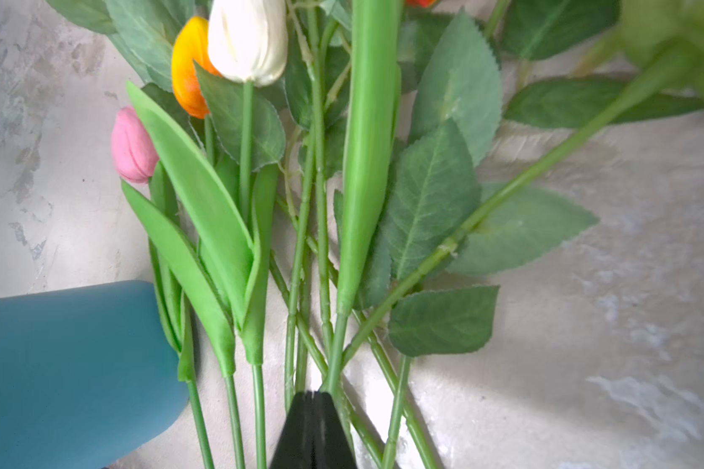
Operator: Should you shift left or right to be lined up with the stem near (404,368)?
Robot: Right
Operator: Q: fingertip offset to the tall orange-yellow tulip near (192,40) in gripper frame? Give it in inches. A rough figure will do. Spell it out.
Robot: Left: two inches, then up: four inches, then forward: four inches
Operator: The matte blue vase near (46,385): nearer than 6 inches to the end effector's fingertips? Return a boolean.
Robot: True
